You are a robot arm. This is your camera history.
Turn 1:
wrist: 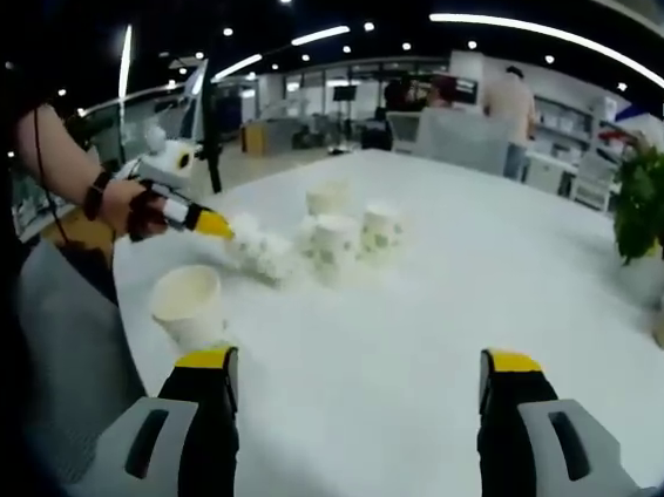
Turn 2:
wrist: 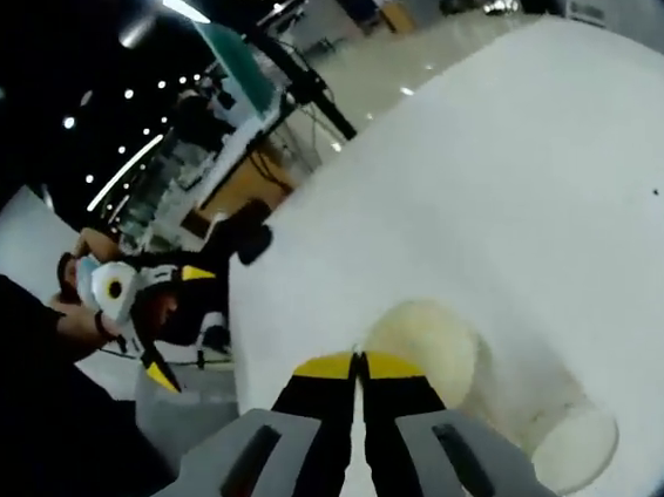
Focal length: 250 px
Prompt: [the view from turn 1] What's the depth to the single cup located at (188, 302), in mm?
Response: About 207 mm

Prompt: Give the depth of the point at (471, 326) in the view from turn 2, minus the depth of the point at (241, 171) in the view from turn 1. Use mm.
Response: -3780 mm

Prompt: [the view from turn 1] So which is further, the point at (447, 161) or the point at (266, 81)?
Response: The point at (266, 81)

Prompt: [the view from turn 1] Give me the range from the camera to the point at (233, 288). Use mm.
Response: About 327 mm

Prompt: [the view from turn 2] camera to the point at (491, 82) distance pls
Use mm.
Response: About 304 mm

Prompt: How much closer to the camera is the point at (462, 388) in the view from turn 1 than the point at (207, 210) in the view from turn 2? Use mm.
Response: 1632 mm

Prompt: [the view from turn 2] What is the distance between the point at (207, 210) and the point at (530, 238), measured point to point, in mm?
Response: About 2050 mm

